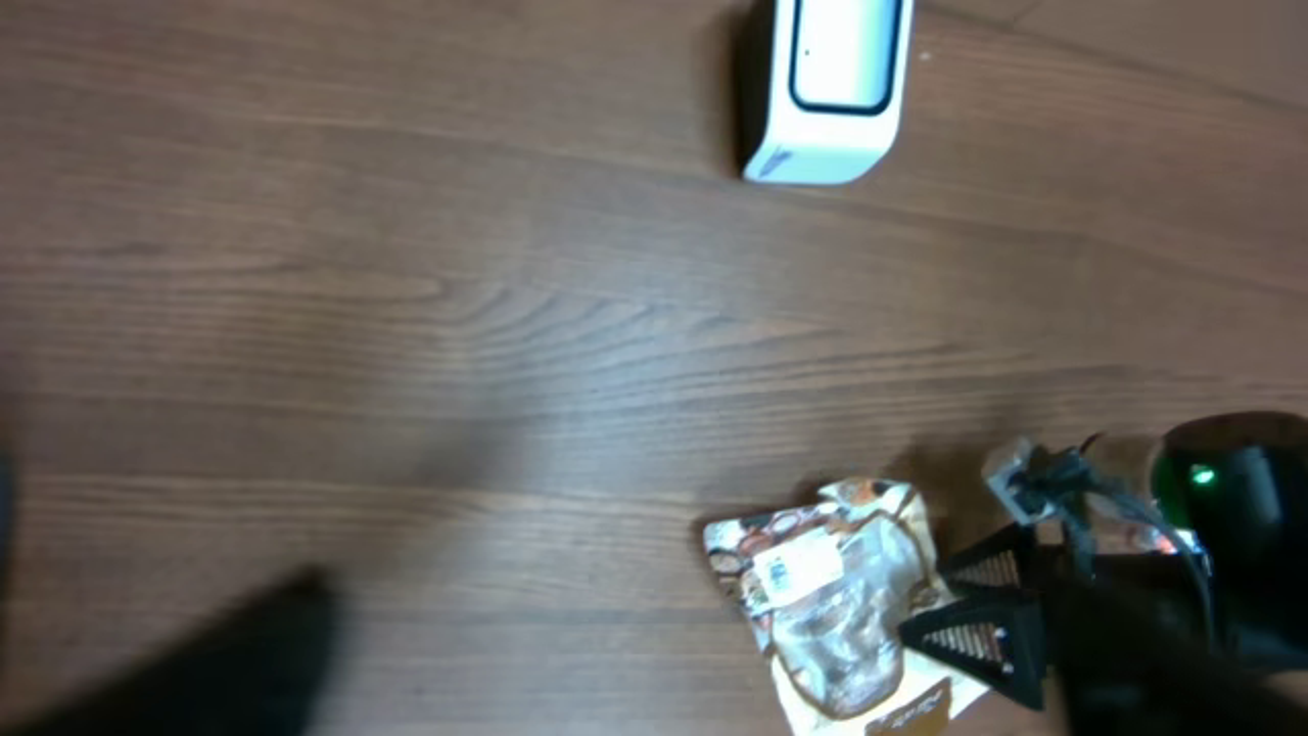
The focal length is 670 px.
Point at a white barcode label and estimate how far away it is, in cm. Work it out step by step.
Pixel: (802, 563)
Opposite edges: (761, 583), (838, 552)
Apparent size = √((838 − 761)² + (583 − 552)²) = 83 px
Real size ≈ 5.3 cm
Distance = focal length × real size ÷ apparent size = 670 × 5.3 ÷ 83 = 42.8 cm
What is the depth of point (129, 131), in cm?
35.6
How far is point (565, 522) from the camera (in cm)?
40.7
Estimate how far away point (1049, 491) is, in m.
0.365
